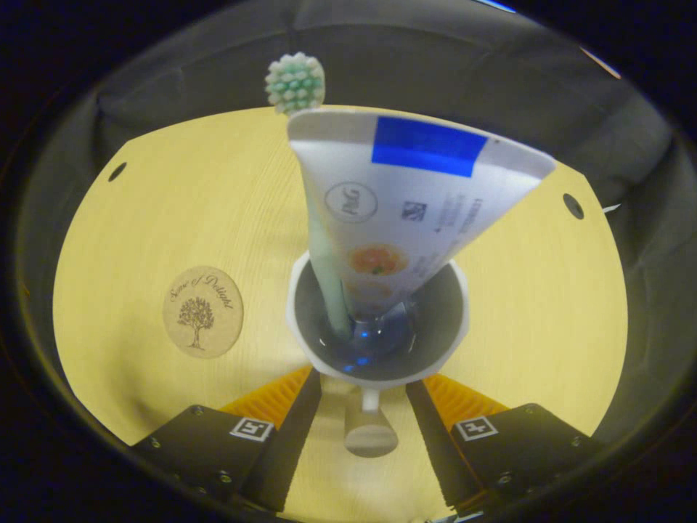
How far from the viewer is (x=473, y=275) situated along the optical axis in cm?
19.0

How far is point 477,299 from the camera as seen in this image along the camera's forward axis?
18.1 cm

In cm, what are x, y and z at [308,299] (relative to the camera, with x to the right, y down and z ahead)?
(-1.8, 1.9, 10.3)

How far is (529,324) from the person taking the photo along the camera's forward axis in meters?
0.169

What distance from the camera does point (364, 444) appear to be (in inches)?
2.48

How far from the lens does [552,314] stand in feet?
0.560

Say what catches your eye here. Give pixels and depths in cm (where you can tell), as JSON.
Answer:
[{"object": "desktop", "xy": [533, 305], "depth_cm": 17.6}, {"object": "cup", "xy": [377, 327]}]

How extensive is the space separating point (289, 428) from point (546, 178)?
457mm

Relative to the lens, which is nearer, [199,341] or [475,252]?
[199,341]

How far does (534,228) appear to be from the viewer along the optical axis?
0.695ft

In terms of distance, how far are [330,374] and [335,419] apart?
115 millimetres

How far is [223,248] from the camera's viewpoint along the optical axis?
0.197 metres

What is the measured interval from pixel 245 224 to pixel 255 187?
0.167ft

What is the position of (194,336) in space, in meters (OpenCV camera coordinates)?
(-0.137, 0.072, 0.163)

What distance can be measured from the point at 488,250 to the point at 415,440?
0.700ft

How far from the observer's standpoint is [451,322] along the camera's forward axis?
3.71 inches

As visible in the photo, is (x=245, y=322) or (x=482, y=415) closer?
(x=482, y=415)
